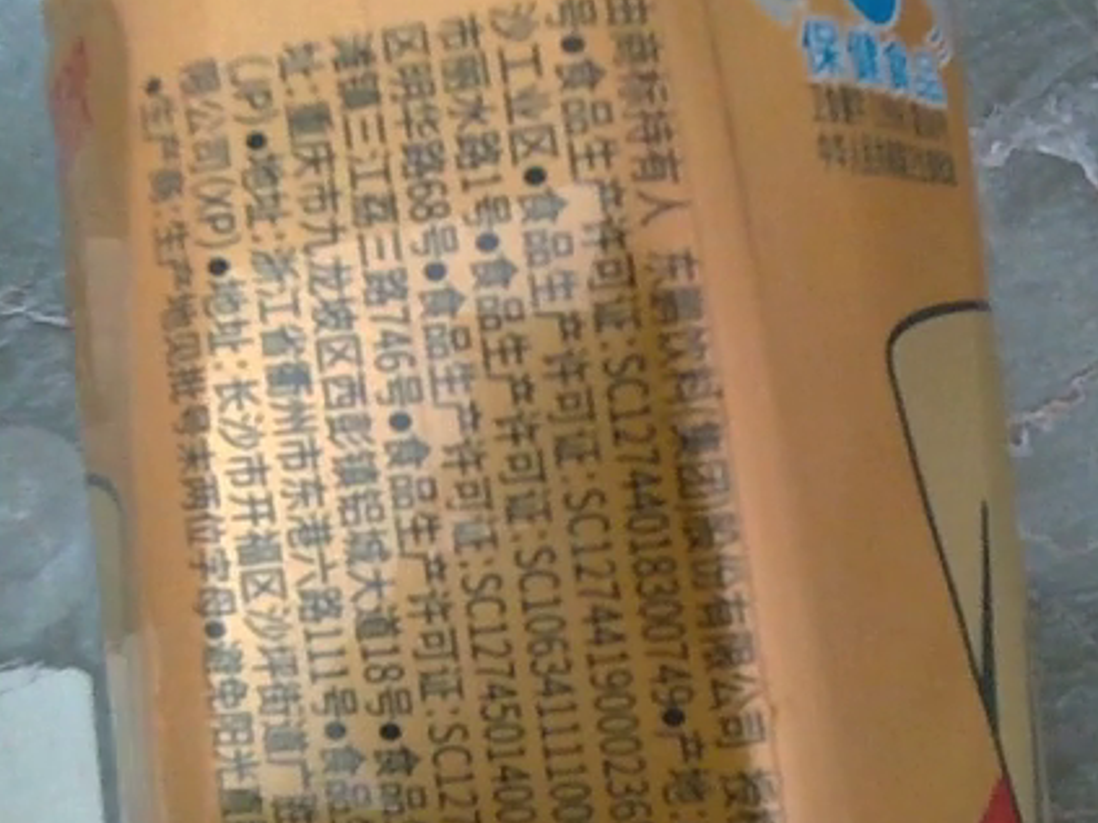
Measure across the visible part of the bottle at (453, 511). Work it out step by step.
Real size ≈ 6.0 cm
Opposite edges: (106, 549), (1006, 453)
Apparent size = √((1006 − 106)² + (549 − 453)²) = 905 px
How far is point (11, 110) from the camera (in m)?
0.127
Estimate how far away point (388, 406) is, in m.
0.060
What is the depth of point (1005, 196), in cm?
10.6
